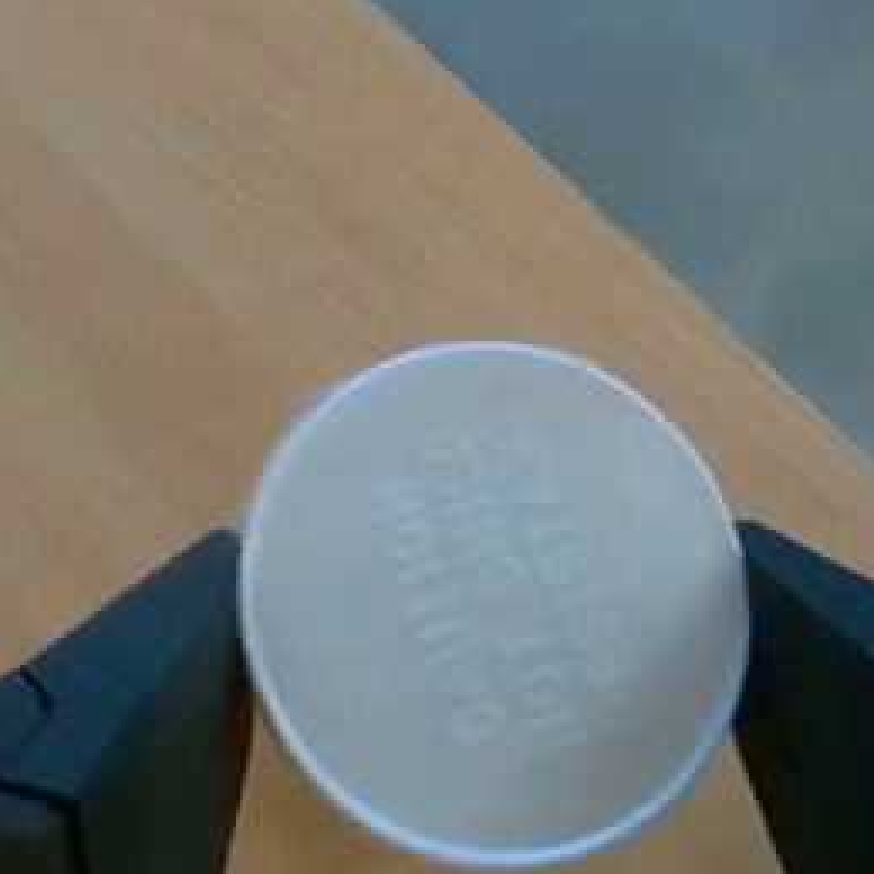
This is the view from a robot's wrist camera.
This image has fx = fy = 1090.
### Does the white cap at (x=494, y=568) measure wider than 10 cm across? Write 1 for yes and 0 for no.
0

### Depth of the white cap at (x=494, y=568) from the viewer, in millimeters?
95 mm

